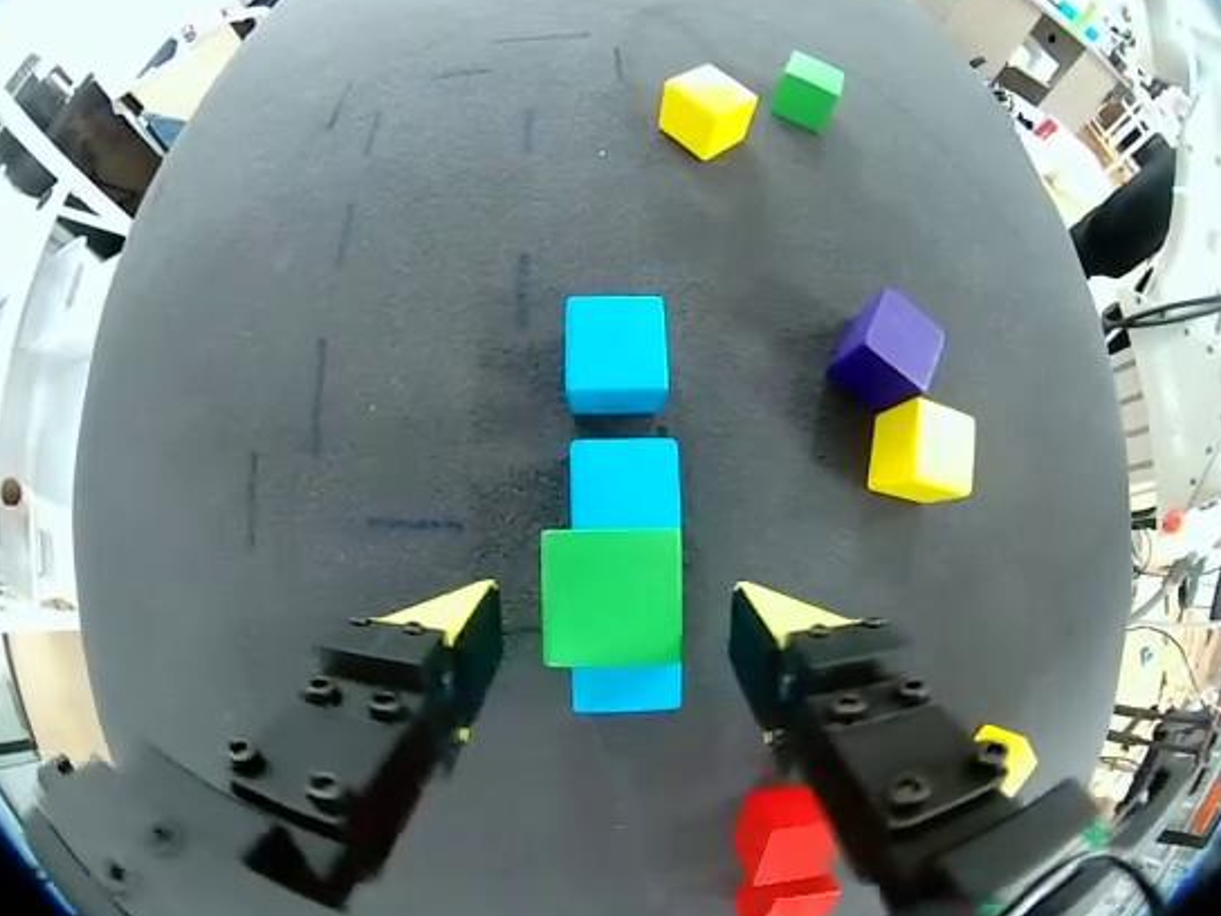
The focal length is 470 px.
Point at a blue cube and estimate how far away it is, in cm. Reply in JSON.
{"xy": [616, 373], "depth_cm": 13.6}
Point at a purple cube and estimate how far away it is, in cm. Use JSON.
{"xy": [889, 355], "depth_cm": 14.2}
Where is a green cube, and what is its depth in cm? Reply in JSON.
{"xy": [609, 580], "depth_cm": 9.6}
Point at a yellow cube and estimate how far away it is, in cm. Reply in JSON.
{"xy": [710, 108], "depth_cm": 16.5}
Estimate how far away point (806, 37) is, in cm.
23.3
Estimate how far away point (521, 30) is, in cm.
21.8
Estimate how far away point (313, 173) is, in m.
0.19
